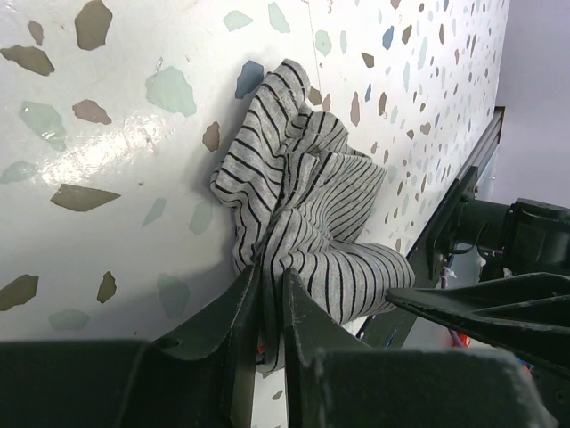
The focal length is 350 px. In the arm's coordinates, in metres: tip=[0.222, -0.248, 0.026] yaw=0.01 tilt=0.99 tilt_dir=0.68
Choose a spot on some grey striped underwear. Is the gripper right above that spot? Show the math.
Grey striped underwear: at (299, 191)
Spot straight below the gripper: (271, 274)
Error right in the picture ≈ 0.013 m
Error up in the picture ≈ 0.035 m
Picture right, in the arm's axes = (cos(yaw), sin(yaw)) = (cos(0.01), sin(0.01)) = (1.000, 0.010)
Picture up, in the arm's axes = (-sin(yaw), cos(yaw)) = (-0.010, 1.000)
Move = error right · picture right + error up · picture up = 0.013 · (1.000, 0.010) + 0.035 · (-0.010, 1.000) = (0.013, 0.035) m
Goal = tip + move = (0.222, -0.248) + (0.013, 0.035) = (0.235, -0.213) m
Distance to move = √(0.013² + 0.035²) = 0.037 m
Lined up (within 0.02 m)? 0.037 ≥ 0.02, so no
